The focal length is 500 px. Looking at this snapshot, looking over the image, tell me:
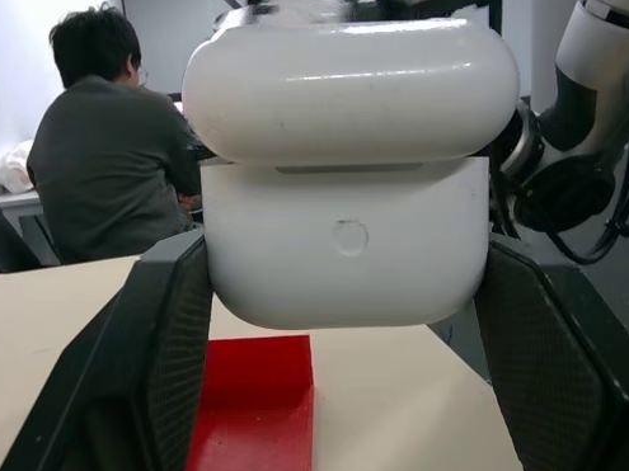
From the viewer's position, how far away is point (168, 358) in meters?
0.067

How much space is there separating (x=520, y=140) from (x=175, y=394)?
1.084ft

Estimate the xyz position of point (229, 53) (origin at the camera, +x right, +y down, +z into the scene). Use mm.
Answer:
(-13, -27, 74)

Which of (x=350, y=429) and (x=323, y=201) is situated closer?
(x=323, y=201)

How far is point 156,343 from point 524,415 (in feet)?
0.177

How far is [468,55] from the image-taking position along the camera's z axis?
0.073m

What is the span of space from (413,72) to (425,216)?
2.3 centimetres

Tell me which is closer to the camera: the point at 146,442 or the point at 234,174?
the point at 146,442

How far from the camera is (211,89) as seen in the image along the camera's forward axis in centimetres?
7.3

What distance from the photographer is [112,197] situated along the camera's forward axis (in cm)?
102.8

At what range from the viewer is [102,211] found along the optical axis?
102.5cm

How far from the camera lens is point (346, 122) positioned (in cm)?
7.3

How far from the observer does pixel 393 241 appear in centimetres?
8.3

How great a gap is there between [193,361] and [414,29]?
2.43 inches

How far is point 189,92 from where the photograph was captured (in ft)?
0.250

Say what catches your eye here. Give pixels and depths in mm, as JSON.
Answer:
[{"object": "person", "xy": [107, 175], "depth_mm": 1026}, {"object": "white case", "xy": [347, 180], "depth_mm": 82}]

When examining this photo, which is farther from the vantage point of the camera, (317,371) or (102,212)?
(102,212)

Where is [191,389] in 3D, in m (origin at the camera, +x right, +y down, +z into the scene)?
(-0.019, 0.023, 0.077)
